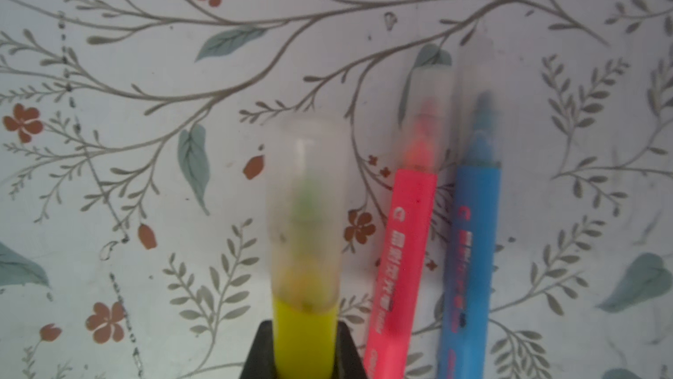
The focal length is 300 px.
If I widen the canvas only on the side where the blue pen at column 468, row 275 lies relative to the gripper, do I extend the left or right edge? right
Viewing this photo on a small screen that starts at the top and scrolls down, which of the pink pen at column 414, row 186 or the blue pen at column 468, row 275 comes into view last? the blue pen
